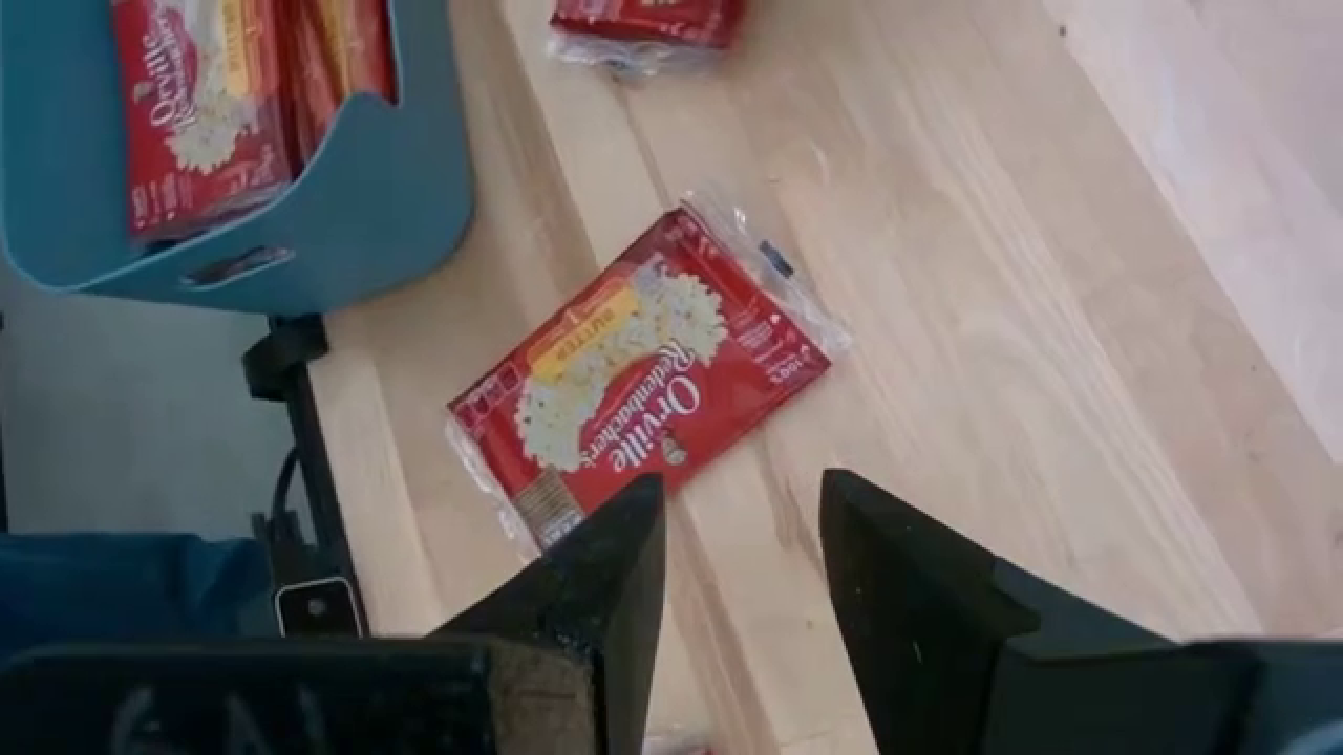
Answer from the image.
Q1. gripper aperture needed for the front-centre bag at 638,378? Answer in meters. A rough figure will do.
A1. 0.10 m

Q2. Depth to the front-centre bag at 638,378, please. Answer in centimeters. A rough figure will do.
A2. 31 cm

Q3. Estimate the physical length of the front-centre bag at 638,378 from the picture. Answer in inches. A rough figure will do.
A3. 7 in

